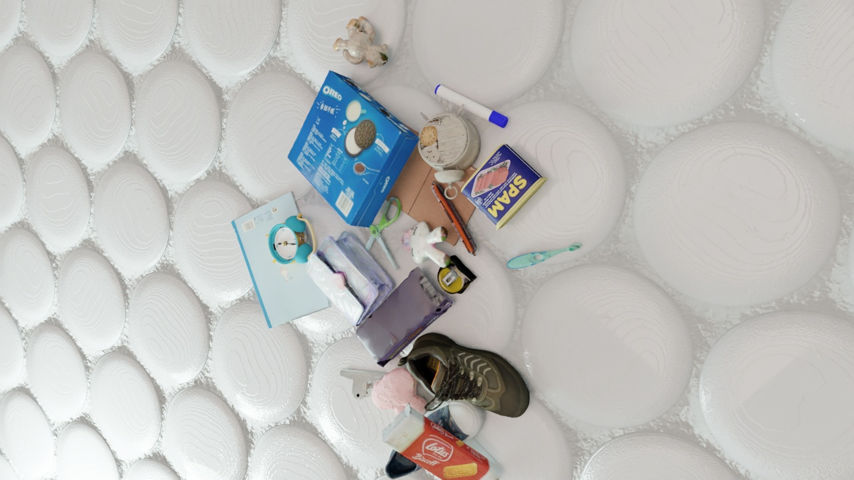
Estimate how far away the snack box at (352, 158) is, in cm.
112.5
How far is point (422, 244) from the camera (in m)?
1.09
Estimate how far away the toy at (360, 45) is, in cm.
111.6
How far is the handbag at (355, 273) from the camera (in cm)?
118.9
